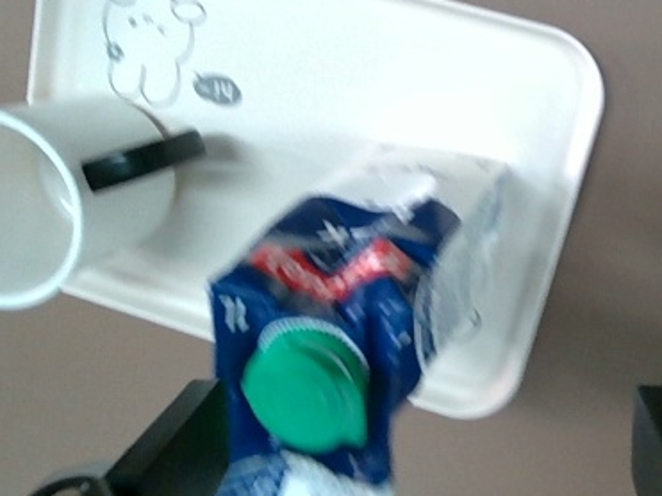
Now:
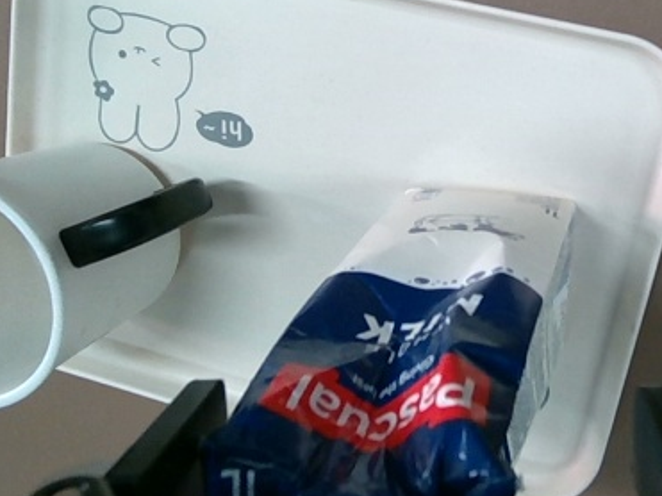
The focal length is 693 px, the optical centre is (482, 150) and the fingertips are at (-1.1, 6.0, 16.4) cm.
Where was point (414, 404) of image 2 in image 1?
[355, 271]
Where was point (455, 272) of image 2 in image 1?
[397, 198]
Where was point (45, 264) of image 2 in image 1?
[70, 187]
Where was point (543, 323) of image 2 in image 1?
[469, 252]
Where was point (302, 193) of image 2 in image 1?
[280, 146]
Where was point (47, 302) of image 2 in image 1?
[67, 219]
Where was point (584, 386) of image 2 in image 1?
[509, 316]
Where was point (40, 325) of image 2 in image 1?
[58, 238]
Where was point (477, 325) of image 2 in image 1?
[407, 228]
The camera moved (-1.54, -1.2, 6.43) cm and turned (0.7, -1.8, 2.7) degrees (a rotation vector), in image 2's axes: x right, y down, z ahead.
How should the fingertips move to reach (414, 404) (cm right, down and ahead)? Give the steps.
Match in image 1: (355, 271)
Lens distortion: small
With the camera's turn undone = (355, 271) rotated by (-0.7, 1.8, -2.7) degrees = (383, 284)
Shift in y = 284 - 404 = -120 px
Pixels from centre = 284 - 150 = 134 px
Depth = (focal length * move down - pixels from centre * move ahead) / shift = (693 * (-1.2) - 134 * 6.43) / (-120) = (-831.6 - 861.62) / (-120) = -1693.22 / (-120) = 14.1 cm
Right of the camera = (x - centre x) * depth / focal length = (414 - 482) * 14.1 / 693 = -1.4 cm
Down from the camera = (y - centre y) * depth / focal length = (404 - 150) * 14.1 / 693 = 5.2 cm
From the fingertips = (right, down, depth) - fingertips = (-1.4, 5.2, 14.1) - (-1.1, 6.0, 16.4) = (-0.3, -0.8, -2.3) cm
Between the fingers? maybe
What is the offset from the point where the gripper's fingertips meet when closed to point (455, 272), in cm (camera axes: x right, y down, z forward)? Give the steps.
Match in image 1: (397, 198)
Lens distortion: small
With the camera's turn undone = (397, 198) rotated by (-0.7, 1.8, -2.7) degrees = (421, 210)
Shift in y = 210 - 272 = -62 px
Pixels from centre = 210 - 150 = 60 px
Depth = (focal length * move down - pixels from centre * move ahead) / shift = (693 * (-1.2) - 60 * 6.43) / (-62) = (-831.6 - 385.8) / (-62) = -1217.4 / (-62) = 19.6 cm
Right of the camera = (x - centre x) * depth / focal length = (455 - 482) * 19.6 / 693 = -0.8 cm
Down from the camera = (y - centre y) * depth / focal length = (272 - 150) * 19.6 / 693 = 3.5 cm
From the fingertips = (right, down, depth) - fingertips = (-0.8, 3.5, 19.6) - (-1.1, 6.0, 16.4) = (0.3, -2.5, 3.2) cm
Between the fingers? no
